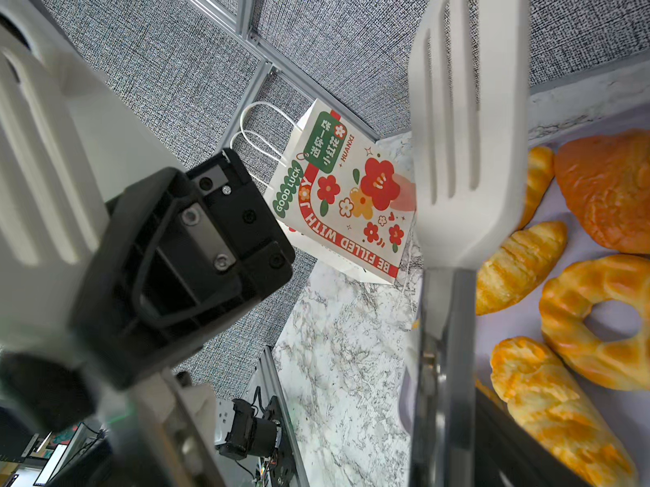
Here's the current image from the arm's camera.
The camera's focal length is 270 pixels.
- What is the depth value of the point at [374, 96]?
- 0.720 m
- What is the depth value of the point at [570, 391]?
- 0.225 m
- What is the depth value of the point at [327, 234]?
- 0.457 m
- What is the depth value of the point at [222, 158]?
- 0.132 m
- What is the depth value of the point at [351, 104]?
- 0.818 m
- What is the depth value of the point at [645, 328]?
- 0.213 m
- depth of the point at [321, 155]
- 0.454 m
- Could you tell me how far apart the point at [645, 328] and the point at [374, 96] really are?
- 0.674 m
